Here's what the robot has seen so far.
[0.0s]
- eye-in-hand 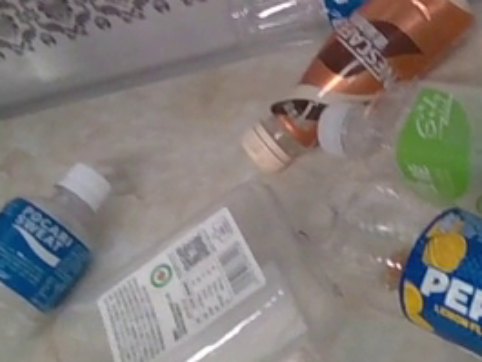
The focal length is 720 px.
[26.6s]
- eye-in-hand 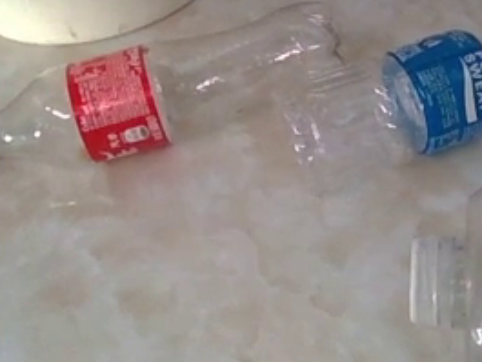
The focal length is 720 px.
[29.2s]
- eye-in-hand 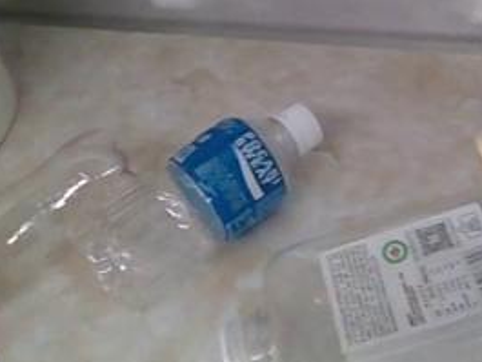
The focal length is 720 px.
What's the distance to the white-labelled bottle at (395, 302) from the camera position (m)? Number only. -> 0.334
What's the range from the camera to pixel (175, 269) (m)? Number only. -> 0.441
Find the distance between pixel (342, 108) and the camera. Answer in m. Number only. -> 0.512
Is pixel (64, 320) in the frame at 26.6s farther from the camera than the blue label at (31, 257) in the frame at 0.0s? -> no
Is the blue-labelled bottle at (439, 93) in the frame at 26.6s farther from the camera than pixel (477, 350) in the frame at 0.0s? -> yes
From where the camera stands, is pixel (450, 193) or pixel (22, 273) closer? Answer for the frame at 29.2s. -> pixel (450, 193)
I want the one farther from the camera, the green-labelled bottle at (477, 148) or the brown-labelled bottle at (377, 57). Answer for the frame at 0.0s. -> brown-labelled bottle
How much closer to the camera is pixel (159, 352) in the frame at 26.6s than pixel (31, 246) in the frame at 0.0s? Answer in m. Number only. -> 0.090
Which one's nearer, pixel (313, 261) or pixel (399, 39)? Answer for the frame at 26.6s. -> pixel (313, 261)
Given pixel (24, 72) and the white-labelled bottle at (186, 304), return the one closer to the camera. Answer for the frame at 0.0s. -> white-labelled bottle at (186, 304)
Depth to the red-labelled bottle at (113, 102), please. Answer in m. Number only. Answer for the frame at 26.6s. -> 0.416
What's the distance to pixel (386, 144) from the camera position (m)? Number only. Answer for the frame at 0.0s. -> 0.369
